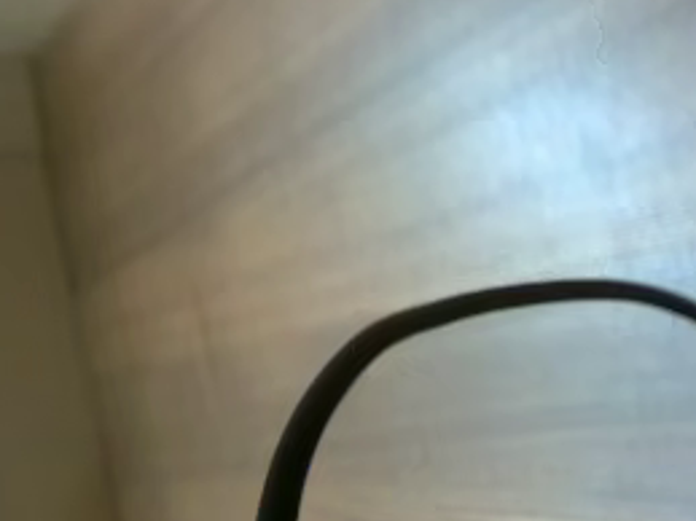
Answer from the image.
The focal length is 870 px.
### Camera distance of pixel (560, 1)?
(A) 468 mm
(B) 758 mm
(A)

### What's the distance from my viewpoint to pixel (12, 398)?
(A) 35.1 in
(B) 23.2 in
(A)

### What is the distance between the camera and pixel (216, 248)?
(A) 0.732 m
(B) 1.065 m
(A)

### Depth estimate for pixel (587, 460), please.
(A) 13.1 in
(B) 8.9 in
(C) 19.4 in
(C)

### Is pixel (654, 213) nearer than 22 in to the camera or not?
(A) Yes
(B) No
(A)

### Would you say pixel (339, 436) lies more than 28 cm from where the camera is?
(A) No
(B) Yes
(B)

